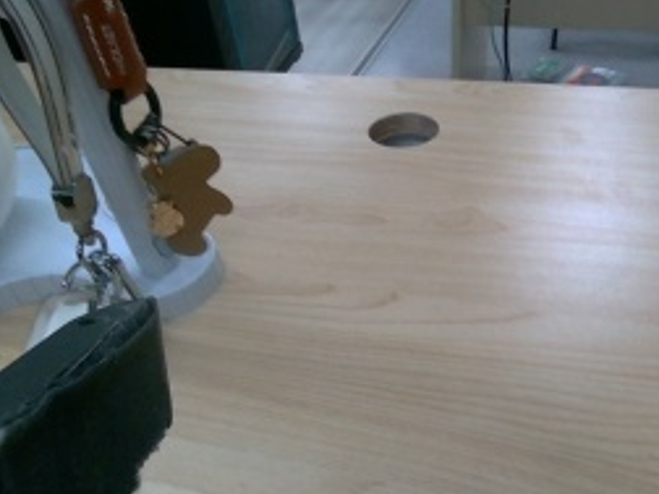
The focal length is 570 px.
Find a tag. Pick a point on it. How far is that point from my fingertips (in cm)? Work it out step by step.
Where the fingertips would meet: pixel (443, 317), depth ≈ 11.2 cm
Tag: pixel (105, 32), depth ≈ 20.7 cm
Ahead = object depth − fingertip depth = 20.7 − 11.2 = 9.5 cm
Right of the fingertips ≈ -11.6 cm
Down from the fingertips ≈ -9.9 cm
Straight-line distance = √(ahead² + right² + down²) = √(9.5² + (-11.6)² + (-9.9)²) = 18.0 cm
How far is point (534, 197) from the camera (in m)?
0.329
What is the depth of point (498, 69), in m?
1.732
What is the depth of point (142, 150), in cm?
24.0
